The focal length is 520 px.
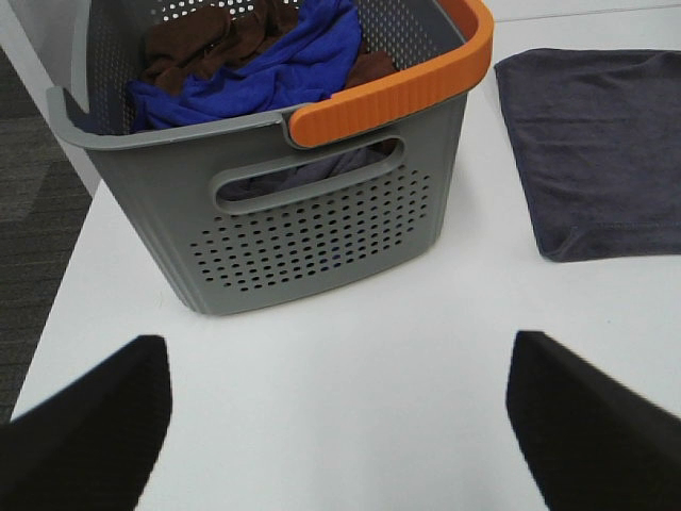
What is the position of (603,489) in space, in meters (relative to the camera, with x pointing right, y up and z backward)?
(0.042, -0.041, -0.084)

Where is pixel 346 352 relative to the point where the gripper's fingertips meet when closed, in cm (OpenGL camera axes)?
(0.6, -5.8, -27.1)

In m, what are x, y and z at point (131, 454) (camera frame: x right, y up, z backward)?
(-0.039, -0.042, -0.100)

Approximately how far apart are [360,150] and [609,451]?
0.361 meters

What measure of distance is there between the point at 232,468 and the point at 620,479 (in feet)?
1.016

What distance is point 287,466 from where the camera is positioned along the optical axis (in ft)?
1.121

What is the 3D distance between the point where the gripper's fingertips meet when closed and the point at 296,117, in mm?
176

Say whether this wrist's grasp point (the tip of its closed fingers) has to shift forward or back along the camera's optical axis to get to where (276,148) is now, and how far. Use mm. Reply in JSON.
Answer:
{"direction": "forward", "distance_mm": 166}

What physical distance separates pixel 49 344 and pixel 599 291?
43.1 cm

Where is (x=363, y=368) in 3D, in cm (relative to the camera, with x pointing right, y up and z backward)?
(1.8, -9.9, -38.2)

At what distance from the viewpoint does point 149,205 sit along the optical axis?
306mm

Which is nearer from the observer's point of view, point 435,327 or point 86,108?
point 86,108

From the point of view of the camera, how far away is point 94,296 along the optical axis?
1.454 feet

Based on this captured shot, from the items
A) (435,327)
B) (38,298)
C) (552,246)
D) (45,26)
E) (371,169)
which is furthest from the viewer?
(38,298)

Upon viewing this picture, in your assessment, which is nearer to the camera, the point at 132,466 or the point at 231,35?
the point at 132,466

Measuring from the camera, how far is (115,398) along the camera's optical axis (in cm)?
9.3

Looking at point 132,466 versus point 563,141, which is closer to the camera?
point 132,466

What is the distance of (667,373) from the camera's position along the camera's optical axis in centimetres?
36.3

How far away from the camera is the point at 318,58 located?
1.793 ft

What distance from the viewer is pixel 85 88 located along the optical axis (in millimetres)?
364

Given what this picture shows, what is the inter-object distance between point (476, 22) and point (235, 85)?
293 millimetres

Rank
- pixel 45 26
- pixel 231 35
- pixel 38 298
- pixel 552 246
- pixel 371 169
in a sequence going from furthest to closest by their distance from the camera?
pixel 38 298, pixel 231 35, pixel 45 26, pixel 552 246, pixel 371 169

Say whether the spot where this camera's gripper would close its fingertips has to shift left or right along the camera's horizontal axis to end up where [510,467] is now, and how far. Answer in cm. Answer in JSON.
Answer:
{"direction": "right", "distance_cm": 10.7}

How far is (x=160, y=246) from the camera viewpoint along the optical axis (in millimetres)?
342

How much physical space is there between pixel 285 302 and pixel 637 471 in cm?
36.0

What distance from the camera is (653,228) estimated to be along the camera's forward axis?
443 millimetres

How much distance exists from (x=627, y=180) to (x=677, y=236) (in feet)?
0.231
